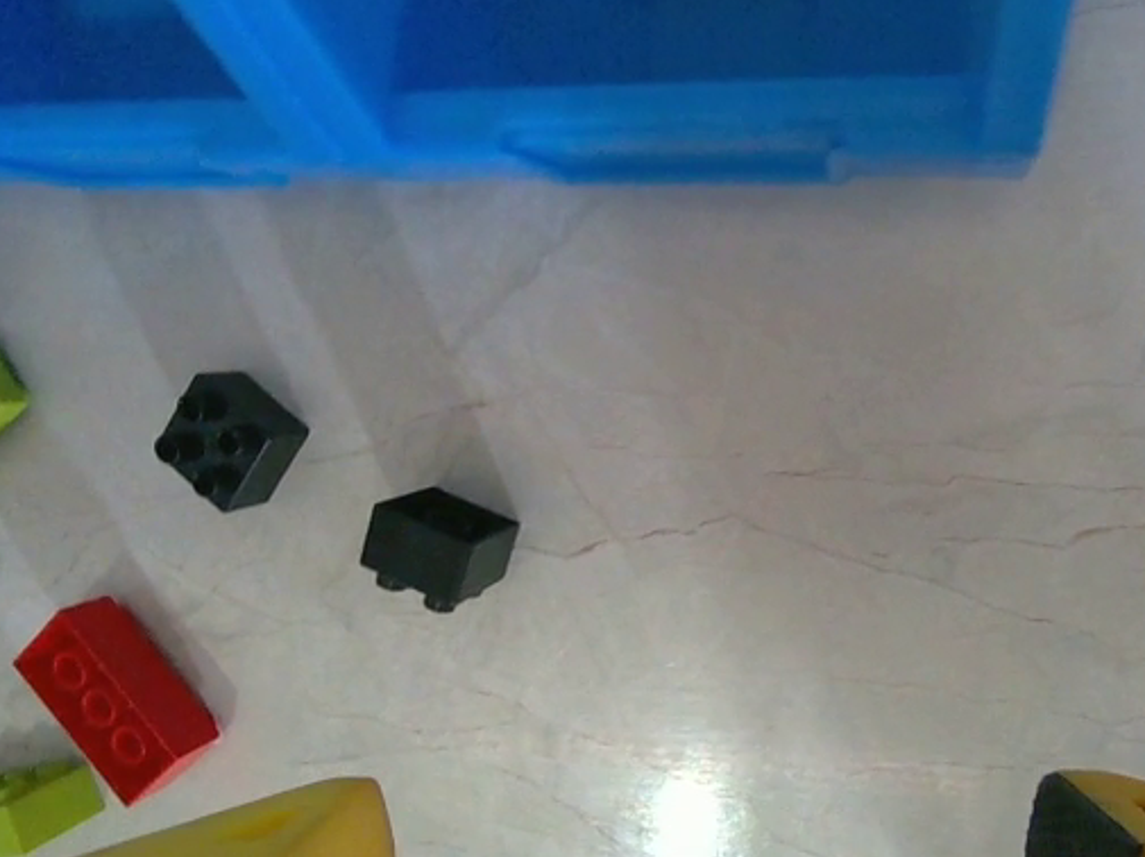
Question: In the image, should the lime-green lego at column 30, row 803 move up or down to reach the red lego at column 96, row 667?
Answer: up

Question: Camera stays still; the lime-green lego at column 30, row 803 moves. Right or left to be horizontally centred?
Answer: right

Question: Does the red lego at column 96, row 667 need moving right or left to be centred horizontally in the frame?
Answer: right

